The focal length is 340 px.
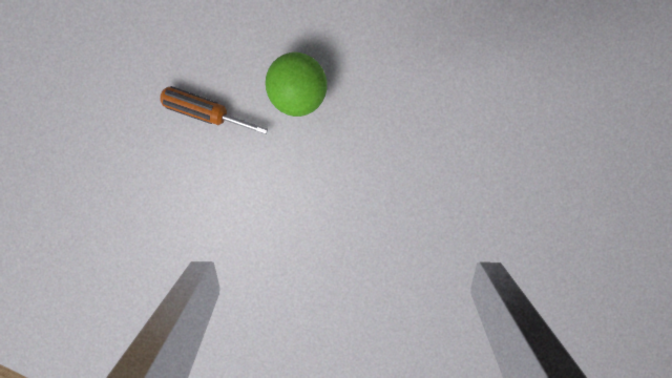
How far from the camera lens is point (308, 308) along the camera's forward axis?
430 millimetres

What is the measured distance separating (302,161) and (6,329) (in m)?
0.47

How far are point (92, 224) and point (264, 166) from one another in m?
0.22

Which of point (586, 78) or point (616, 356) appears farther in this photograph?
point (616, 356)

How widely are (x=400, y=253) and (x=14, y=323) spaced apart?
0.52 m

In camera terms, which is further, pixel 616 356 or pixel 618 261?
pixel 616 356

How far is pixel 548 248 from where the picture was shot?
39.3cm

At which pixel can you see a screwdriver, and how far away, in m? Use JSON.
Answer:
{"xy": [201, 108], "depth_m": 0.330}

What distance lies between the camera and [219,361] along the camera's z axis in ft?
1.52

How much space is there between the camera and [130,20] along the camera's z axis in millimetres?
325

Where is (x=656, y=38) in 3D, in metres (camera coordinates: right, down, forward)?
(0.300, -0.141, 0.317)

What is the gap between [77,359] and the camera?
0.47 m

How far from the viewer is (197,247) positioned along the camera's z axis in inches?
15.95

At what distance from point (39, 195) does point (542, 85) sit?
55.7 cm

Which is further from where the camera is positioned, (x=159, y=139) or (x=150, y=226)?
(x=150, y=226)

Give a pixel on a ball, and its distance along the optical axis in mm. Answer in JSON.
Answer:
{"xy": [296, 84], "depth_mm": 286}

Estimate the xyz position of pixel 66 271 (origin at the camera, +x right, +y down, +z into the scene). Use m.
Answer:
(-0.335, 0.103, 0.422)

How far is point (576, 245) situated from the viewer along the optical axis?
0.39 m

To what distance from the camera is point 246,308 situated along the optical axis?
0.43 m
